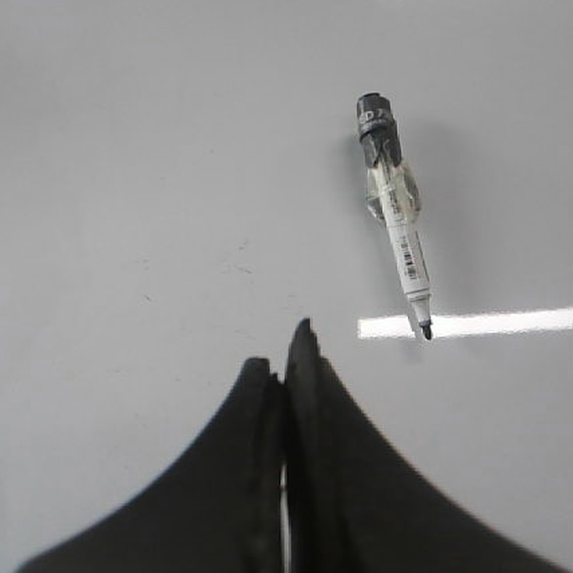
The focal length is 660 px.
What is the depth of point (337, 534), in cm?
7.1
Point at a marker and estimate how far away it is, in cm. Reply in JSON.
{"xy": [393, 203], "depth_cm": 35.5}
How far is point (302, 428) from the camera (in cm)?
10.4
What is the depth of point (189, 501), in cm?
7.3
